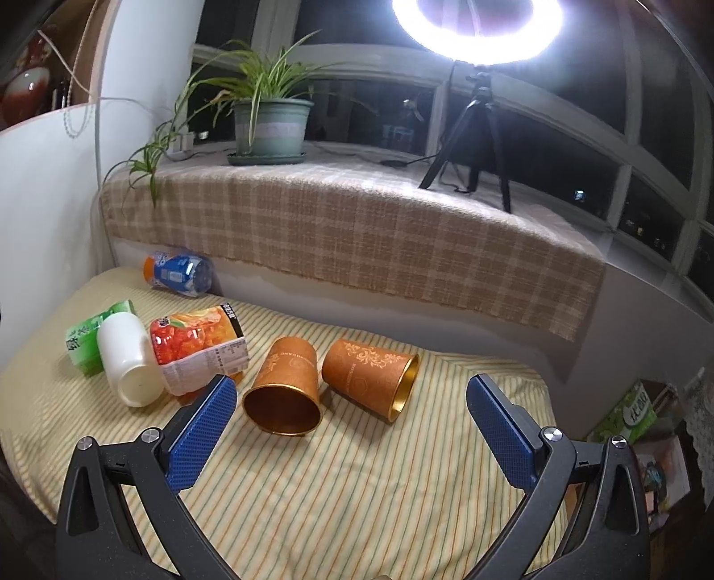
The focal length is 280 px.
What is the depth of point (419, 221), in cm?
29.8
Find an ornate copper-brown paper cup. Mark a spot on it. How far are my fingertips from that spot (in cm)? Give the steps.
Where the fingertips would meet: pixel (354, 372), depth ≈ 12.9 cm
Ornate copper-brown paper cup: pixel (375, 377), depth ≈ 24.5 cm
Ahead = object depth - fingertip depth = 24.5 - 12.9 = 11.6 cm
Right of the fingertips ≈ 2.0 cm
Down from the fingertips ≈ 3.8 cm
Total distance = √(ahead² + right² + down²) = √(11.6² + 2.0² + 3.8²) = 12.4 cm
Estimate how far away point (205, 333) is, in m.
0.238
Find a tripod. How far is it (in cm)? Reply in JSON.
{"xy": [482, 97], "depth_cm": 26.9}
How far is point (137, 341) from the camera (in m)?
0.220
